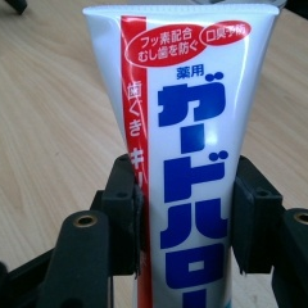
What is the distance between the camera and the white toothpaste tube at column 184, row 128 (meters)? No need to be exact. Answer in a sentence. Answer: Measured from the camera, the white toothpaste tube at column 184, row 128 is 0.08 m away.
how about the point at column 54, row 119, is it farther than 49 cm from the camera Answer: No
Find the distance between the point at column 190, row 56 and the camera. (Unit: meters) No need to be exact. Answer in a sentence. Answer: From the lens, the point at column 190, row 56 is about 0.07 m away.
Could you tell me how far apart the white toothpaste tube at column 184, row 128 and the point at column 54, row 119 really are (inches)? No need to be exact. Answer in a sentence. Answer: The vector from the white toothpaste tube at column 184, row 128 to the point at column 54, row 119 has a length of 9 in.
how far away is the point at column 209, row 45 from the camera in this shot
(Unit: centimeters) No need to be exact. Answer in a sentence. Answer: The distance from the camera to the point at column 209, row 45 is 7 cm.
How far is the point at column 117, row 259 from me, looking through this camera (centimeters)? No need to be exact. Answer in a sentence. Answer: From the viewpoint of this photo, the point at column 117, row 259 is 8 cm away.
